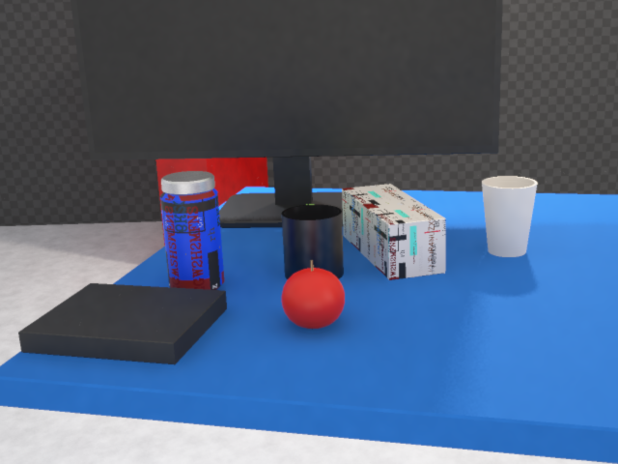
Prompt: Camera-wise, the monitor @ column 288, row 84 or the cup @ column 508, row 214, which is closer?
Response: The cup, by the look of it.

Prompt: Of the two, the point at column 522, row 261 and the box @ column 126, row 323, which is closest to the camera?
Response: the box @ column 126, row 323

Prompt: So how far away from us is the point at column 537, row 362 in this picture? Round it.
Response: That's 69cm.

